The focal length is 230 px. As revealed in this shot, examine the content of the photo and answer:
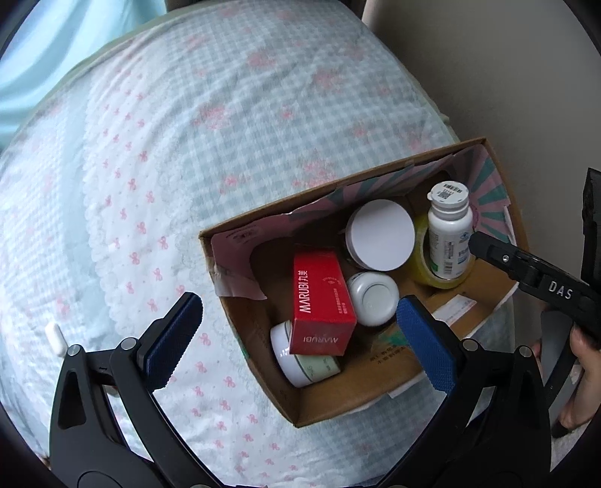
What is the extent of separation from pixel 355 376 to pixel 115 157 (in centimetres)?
40.0

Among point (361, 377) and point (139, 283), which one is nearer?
point (361, 377)

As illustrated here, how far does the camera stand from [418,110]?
0.962ft

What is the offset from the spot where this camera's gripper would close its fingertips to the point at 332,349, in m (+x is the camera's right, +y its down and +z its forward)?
(0.023, 0.051, 0.019)

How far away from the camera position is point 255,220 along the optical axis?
0.161 meters

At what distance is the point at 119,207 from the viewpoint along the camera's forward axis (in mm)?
234

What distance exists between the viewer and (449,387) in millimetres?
54

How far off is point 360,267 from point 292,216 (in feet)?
0.324

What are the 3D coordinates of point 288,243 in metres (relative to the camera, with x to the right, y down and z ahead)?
(-0.013, 0.014, 0.245)

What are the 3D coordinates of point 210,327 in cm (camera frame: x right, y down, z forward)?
(-10.2, 11.0, 23.1)

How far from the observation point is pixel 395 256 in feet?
0.676

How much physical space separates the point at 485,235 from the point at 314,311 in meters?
0.139

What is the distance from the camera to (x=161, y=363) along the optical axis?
0.065m

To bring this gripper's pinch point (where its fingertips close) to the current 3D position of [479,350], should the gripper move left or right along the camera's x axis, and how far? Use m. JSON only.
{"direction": "right", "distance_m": 0.066}

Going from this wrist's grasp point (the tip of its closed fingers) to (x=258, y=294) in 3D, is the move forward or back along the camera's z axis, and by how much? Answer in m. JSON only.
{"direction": "forward", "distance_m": 0.078}

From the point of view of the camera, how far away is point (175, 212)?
0.796 feet

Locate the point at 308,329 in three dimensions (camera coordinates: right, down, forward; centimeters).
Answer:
(0.5, 6.5, 14.2)

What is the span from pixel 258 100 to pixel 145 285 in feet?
0.907

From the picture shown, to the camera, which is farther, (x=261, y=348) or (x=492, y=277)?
(x=492, y=277)

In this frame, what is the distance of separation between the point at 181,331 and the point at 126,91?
407 mm

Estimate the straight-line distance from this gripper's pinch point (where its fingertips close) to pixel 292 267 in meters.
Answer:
0.113

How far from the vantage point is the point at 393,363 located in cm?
17.0

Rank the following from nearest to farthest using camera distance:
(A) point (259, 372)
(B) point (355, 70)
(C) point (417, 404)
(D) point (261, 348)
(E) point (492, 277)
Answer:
(A) point (259, 372), (D) point (261, 348), (E) point (492, 277), (C) point (417, 404), (B) point (355, 70)

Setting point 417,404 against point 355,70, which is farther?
point 355,70

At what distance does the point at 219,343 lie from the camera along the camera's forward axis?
229 millimetres

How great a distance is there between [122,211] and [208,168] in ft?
0.435

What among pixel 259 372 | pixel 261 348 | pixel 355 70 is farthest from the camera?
pixel 355 70
